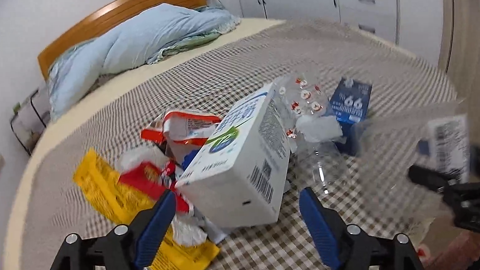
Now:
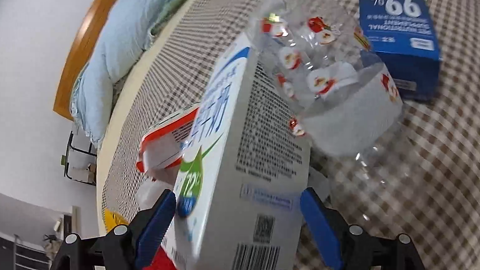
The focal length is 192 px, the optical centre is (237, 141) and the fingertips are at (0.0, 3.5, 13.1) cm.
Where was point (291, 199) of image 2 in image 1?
[279, 169]
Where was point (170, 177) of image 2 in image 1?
[176, 149]
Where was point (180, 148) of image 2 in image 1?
[189, 133]
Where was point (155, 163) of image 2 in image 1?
[171, 132]
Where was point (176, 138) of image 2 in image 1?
[189, 126]
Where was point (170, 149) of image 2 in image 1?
[182, 131]
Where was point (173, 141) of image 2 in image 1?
[186, 127]
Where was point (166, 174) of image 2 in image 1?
[174, 145]
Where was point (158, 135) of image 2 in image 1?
[180, 116]
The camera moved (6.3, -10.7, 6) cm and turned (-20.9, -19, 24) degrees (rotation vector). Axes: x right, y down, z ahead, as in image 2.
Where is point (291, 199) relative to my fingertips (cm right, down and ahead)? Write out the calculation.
In image 1: (279, 169)
Lens distortion: small
Without the rotation = (279, 169) rotated by (20.9, 19, -24) degrees = (349, 60)
Shift in y = 60 - 199 = -139 px
Pixels from centre = 60 - 141 = -81 px
Depth = (focal length * move down - pixels from centre * move ahead) / shift = (192 * (-10.7) - (-81) * 6) / (-139) = (-2054.4 - (-486)) / (-139) = -1568.4 / (-139) = 11.3 cm
Right of the camera ≈ 3.4 cm
Down from the camera ≈ 3.6 cm
Offset = (right, down, depth) - fingertips = (3.4, 3.6, 11.3) - (0.0, 3.5, 13.1) = (3.4, 0.1, -1.8) cm
Is that point where the fingertips would close? maybe
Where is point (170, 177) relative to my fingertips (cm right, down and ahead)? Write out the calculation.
In image 1: (176, 149)
Lens distortion: small
Without the rotation = (176, 149) rotated by (20.9, 19, -24) degrees = (233, 91)
Shift in y = 91 - 177 = -86 px
Pixels from centre = 91 - 141 = -50 px
Depth = (focal length * move down - pixels from centre * move ahead) / shift = (192 * (-10.7) - (-50) * 6) / (-86) = (-2054.4 - (-300)) / (-86) = -1754.4 / (-86) = 20.4 cm
Right of the camera ≈ -7.5 cm
Down from the camera ≈ 4.0 cm
Offset = (right, down, depth) - fingertips = (-7.5, 4.0, 20.4) - (0.0, 3.5, 13.1) = (-7.5, 0.5, 7.3) cm
Is that point where the fingertips would close? no
